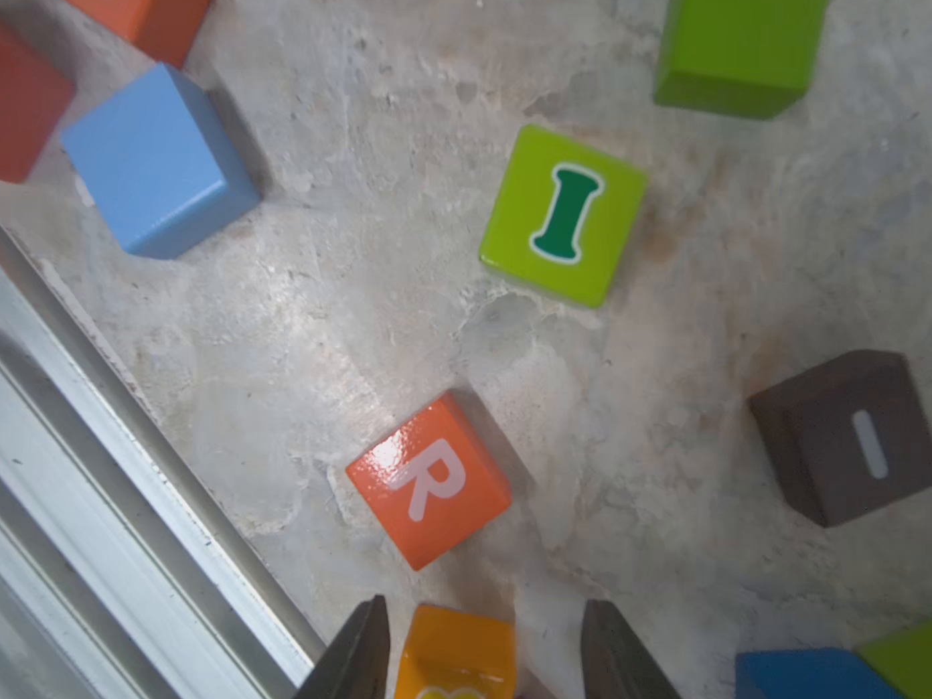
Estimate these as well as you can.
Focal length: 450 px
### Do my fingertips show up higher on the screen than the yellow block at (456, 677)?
Yes.

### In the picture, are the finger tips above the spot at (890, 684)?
Yes.

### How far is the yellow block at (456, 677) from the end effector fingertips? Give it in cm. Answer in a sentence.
The separation between the fingertips and the yellow block at (456, 677) measures 3 cm.

